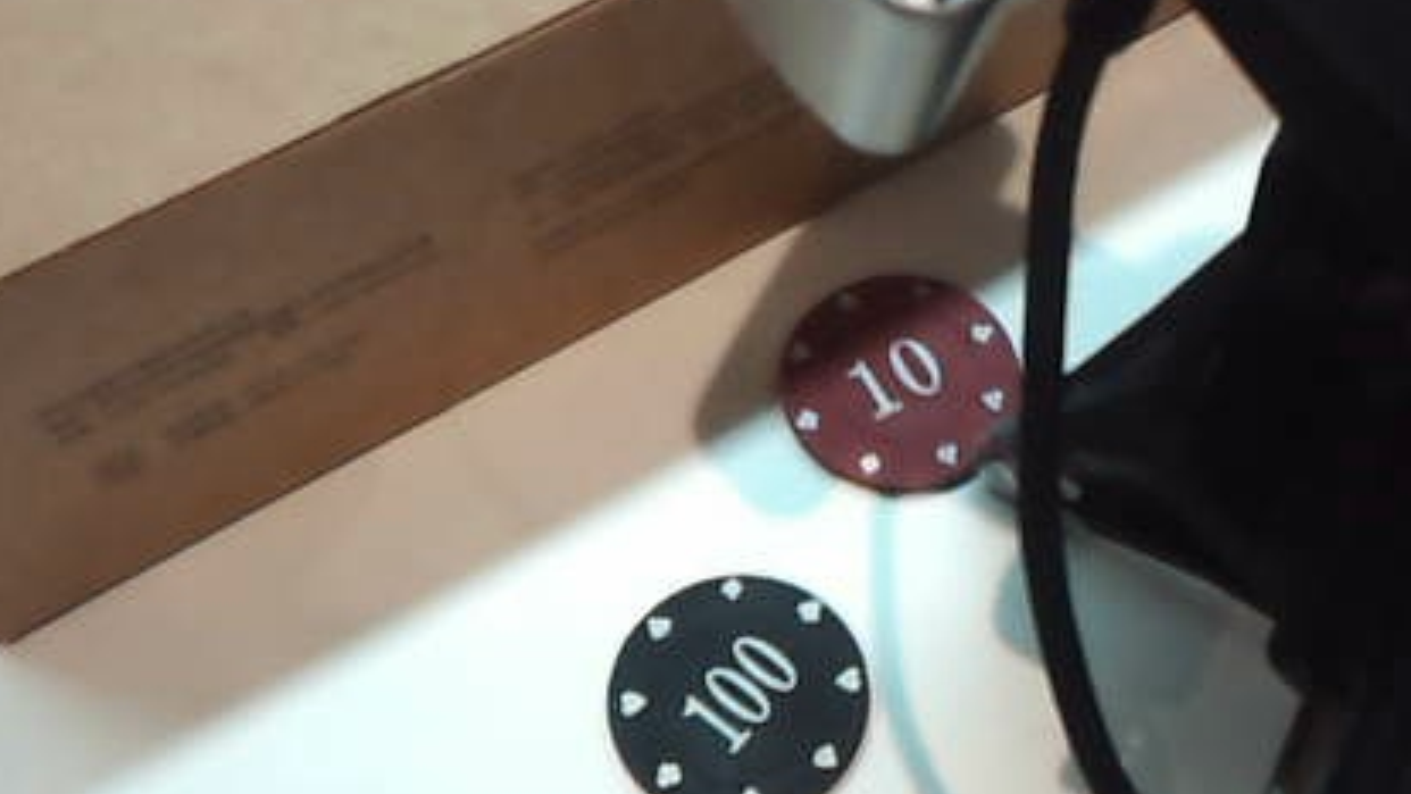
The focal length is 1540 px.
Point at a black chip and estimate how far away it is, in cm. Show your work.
Pixel: (737, 700)
Endpoints: (649, 792), (830, 611)
Size in the image = sqrt((830 - 649)^2 + (792 - 611)^2) = 256 px
Actual size ≈ 3.8 cm
Distance from the camera = focal length * actual size / size in the image = 1540 * 3.8 / 256 = 22.9 cm
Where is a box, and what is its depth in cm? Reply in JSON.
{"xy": [216, 124], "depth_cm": 18.4}
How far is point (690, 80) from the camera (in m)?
0.21
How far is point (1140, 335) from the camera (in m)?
0.19
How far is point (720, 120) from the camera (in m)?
0.23
